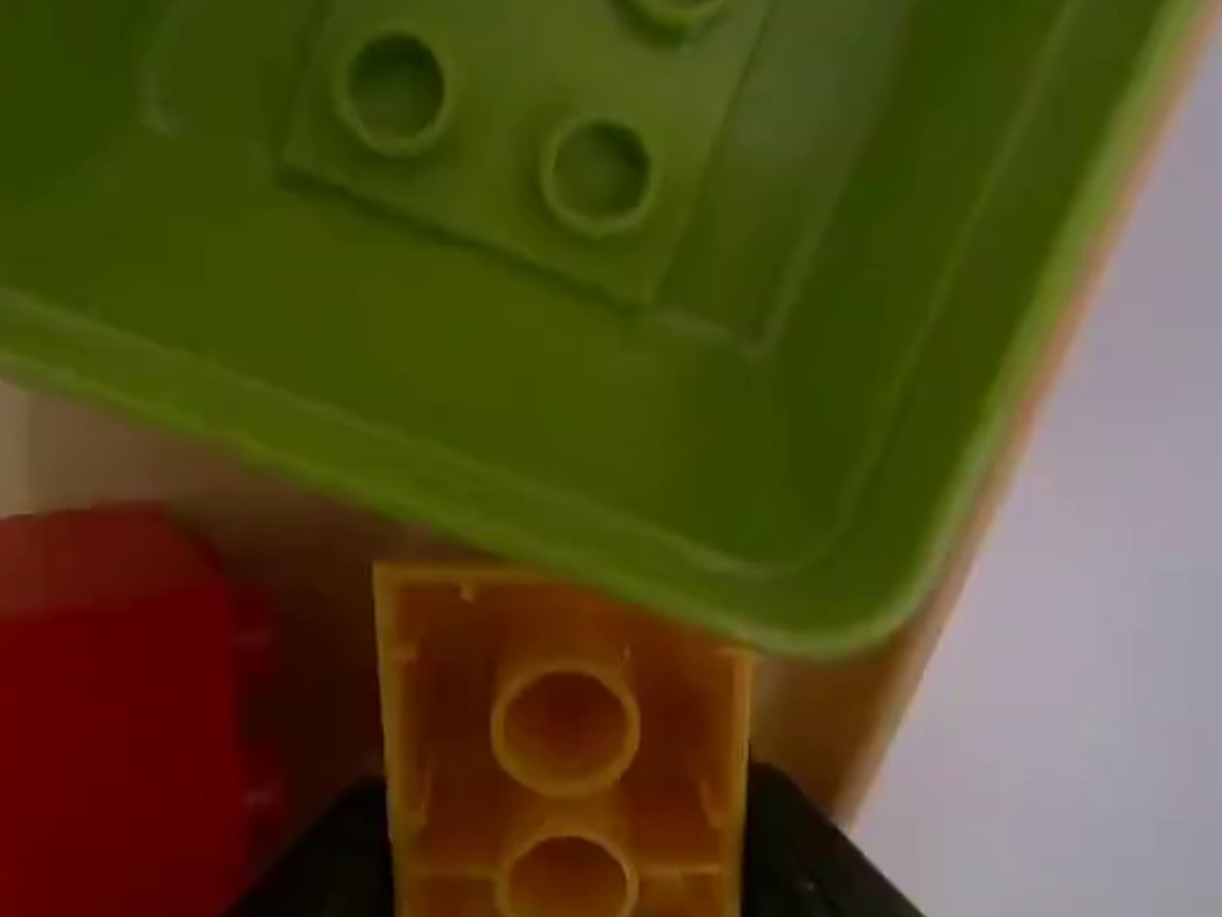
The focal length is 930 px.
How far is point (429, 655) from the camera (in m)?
0.083
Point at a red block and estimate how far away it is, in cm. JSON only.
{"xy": [98, 764], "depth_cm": 7.7}
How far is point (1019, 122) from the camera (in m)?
0.053
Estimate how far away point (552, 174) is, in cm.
7.0
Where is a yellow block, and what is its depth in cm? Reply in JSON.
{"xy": [567, 804], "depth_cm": 8.3}
